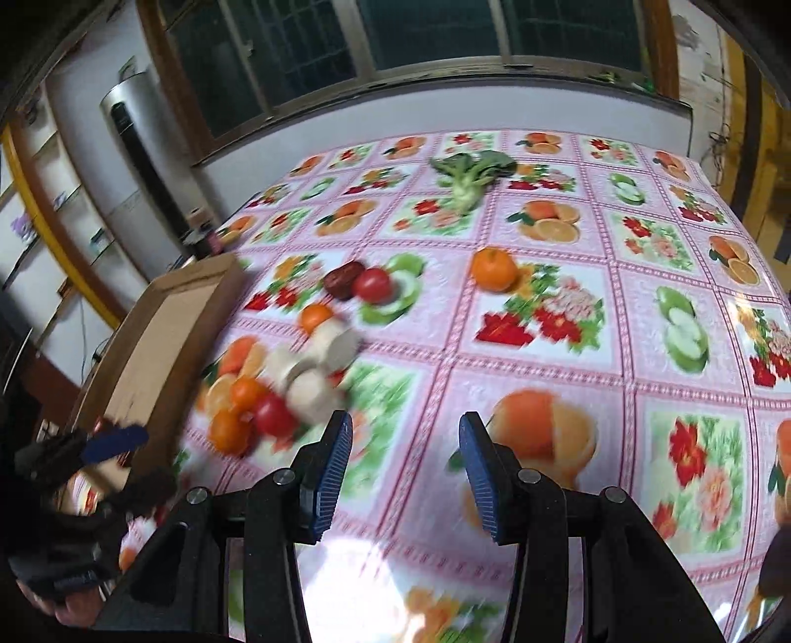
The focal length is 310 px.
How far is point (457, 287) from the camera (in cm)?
24.0
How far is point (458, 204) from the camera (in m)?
0.302
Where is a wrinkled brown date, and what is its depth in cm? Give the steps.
Pixel: (339, 280)
Endpoints: (333, 297), (350, 261)
Apparent size = √((350 − 333)² + (297 − 261)²) = 40 px
Real size ≈ 3.4 cm
Distance = focal length × real size / apparent size = 310 × 3.4 / 40 = 26.4 cm
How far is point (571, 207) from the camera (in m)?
0.280
